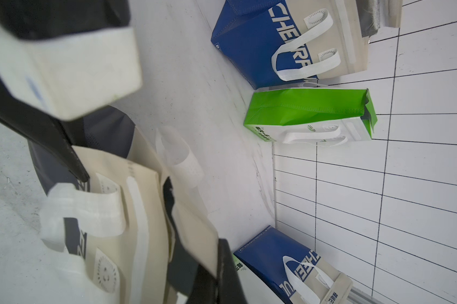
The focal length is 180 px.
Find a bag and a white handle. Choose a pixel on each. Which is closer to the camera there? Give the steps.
Bag: pixel (287, 33), depth ≈ 33.2 cm
White handle: pixel (293, 137), depth ≈ 42.5 cm
Compare the depths: 33.2 < 42.5
Closer to the camera: bag
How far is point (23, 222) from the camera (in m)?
0.254
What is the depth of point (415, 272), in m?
0.454
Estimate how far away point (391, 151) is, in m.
0.440
